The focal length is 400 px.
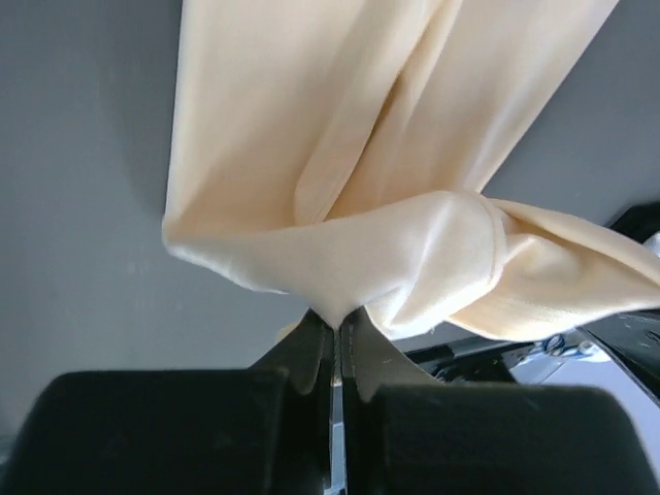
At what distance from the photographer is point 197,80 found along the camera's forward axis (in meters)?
0.179

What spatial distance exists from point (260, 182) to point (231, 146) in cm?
2.9

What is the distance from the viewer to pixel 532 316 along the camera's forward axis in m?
0.192

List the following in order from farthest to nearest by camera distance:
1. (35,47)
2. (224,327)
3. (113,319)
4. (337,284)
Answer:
(224,327) → (113,319) → (35,47) → (337,284)

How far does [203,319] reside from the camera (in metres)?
0.305

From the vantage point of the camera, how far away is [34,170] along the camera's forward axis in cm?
18.3

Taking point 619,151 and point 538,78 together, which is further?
point 619,151

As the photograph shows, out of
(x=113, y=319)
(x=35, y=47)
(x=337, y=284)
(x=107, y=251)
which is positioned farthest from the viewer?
(x=113, y=319)

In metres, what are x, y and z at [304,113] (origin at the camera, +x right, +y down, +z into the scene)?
(-0.016, -0.071, 0.212)

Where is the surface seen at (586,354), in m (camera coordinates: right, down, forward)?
(0.332, 0.140, 0.527)

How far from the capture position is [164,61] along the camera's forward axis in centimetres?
17.1

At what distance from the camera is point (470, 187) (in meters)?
0.296

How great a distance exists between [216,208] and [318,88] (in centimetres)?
8.7

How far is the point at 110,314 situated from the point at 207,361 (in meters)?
0.106

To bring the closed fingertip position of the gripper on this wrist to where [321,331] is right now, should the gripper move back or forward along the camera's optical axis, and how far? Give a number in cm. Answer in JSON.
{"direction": "back", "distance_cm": 4.7}

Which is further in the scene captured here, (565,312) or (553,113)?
(553,113)

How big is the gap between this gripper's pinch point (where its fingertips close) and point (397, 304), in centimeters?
2.2

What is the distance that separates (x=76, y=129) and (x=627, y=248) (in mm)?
249

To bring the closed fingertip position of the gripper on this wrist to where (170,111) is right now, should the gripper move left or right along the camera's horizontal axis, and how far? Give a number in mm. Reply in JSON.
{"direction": "left", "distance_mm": 78}

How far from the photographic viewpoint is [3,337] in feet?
0.806

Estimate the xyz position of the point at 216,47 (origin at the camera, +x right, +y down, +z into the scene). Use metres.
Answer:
(-0.052, -0.086, 0.173)

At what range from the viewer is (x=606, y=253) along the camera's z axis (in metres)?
0.177

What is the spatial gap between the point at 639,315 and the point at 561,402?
0.191m

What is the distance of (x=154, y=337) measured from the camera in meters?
0.299

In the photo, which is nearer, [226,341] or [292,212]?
[292,212]

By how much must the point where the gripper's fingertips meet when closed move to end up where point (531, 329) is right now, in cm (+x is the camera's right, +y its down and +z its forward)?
(9.5, 2.1, 4.7)

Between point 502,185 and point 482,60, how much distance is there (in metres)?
0.119
